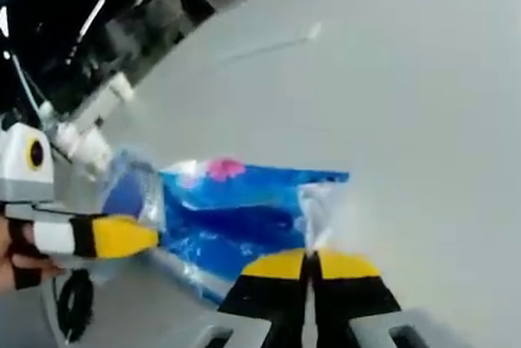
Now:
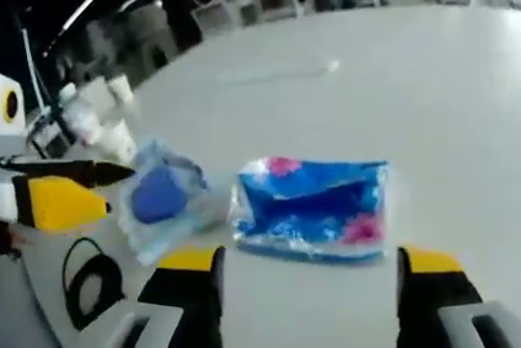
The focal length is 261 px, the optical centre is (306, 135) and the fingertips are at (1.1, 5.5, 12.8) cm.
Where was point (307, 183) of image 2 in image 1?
[244, 191]
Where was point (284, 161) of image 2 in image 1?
[229, 164]
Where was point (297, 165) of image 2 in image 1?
[241, 169]
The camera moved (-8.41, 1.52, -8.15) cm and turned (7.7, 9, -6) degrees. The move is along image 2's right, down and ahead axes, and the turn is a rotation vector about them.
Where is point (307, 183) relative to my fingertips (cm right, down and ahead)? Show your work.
In image 1: (244, 191)
Lens distortion: small
With the camera's turn undone = (244, 191) rotated by (-7.7, -9, 6) degrees = (187, 223)
Parallax in x = 187 - 307 = -120 px
Pixels from centre = 187 - 306 = -119 px
Depth = (focal length * move right - pixels from centre * move ahead) / parallax = (261 * (-8.41) - (-119) * (-8.15)) / (-120) = (-2195.01 - 969.85) / (-120) = -3164.86 / (-120) = 26.4 cm
Right of the camera ~ 0.2 cm
Down from the camera ~ 5.0 cm
Offset = (right, down, depth) - fingertips = (0.2, 5.0, 26.4) - (1.1, 5.5, 12.8) = (-0.9, -0.5, 13.6) cm
Between the fingers? no
